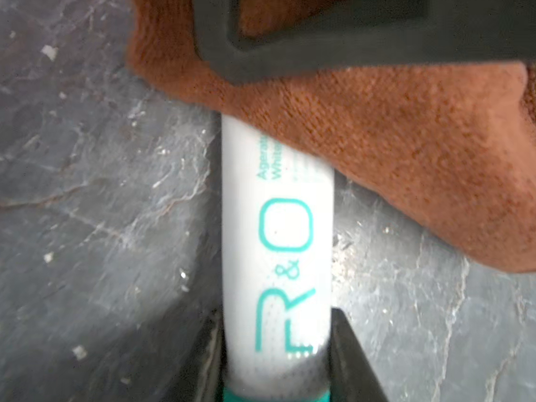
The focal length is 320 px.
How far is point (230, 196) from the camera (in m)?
0.090
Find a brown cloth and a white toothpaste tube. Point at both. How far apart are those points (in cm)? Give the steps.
Brown cloth: pixel (443, 136), depth ~ 8.6 cm
White toothpaste tube: pixel (278, 183), depth ~ 8.6 cm
Offset in the image plane ~ 4.6 cm
Depth offset = 8.6 - 8.6 = 0.0 cm
Straight-line distance = sqrt(offset in the image plane**2 + depth offset**2) = sqrt(4.6**2 + 0.0**2) = 4.6 cm
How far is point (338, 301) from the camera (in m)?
0.115
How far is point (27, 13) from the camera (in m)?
0.104
